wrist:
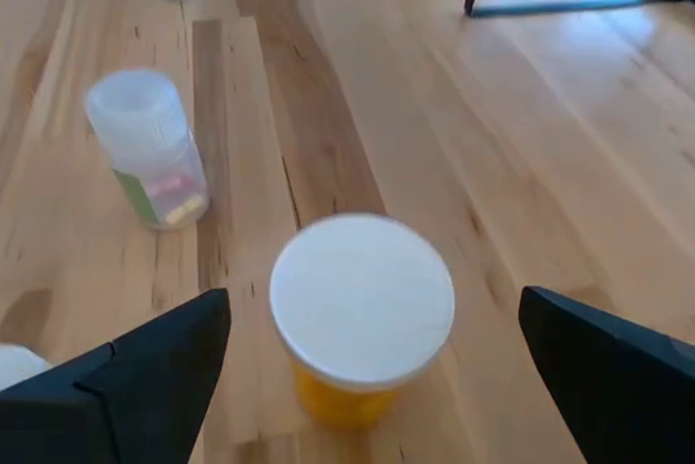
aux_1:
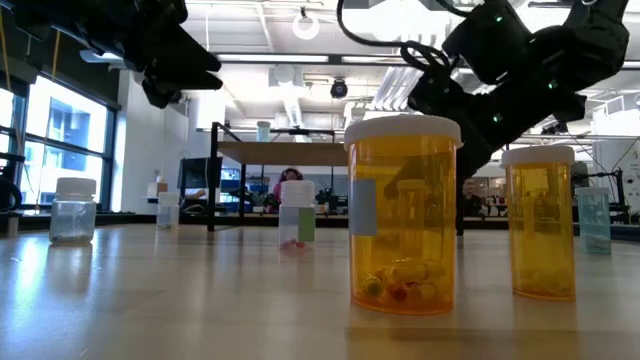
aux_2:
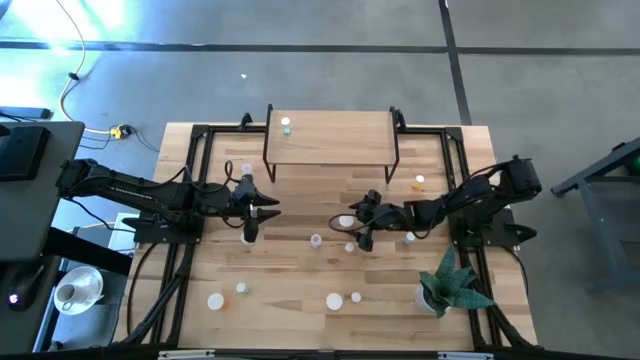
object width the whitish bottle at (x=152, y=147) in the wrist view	3.3 centimetres
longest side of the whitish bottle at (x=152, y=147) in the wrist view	6.6 centimetres
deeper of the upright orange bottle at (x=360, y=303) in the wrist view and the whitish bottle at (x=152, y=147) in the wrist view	the whitish bottle
